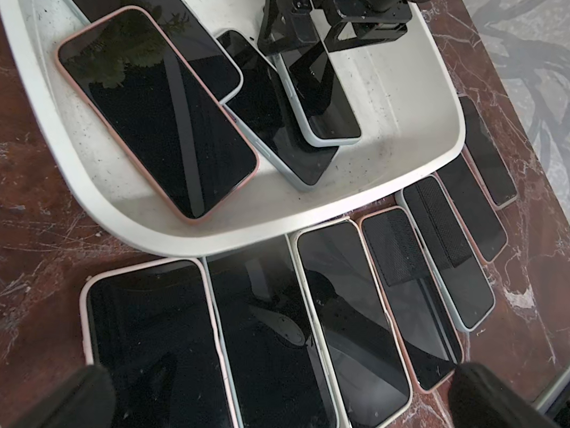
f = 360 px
Input: Tell me how far into the scene point 113,144 sits, measured from the camera.
A: 18.6 inches
B: 2.4 inches
C: 4.8 inches
D: 9.5 inches
Output: D
Input: Tell me how far into the scene point 261,131 sits, measured from the camera.
A: 5.6 inches
B: 11.8 inches
Output: B
Input: Tell me how far into the scene point 126,206 sits, measured from the camera.
A: 5.8 inches
B: 9.2 inches
Output: B
Input: Tell me how far into the scene point 294,39 sits, measured from the camera.
A: 10.7 inches
B: 15.8 inches
Output: A
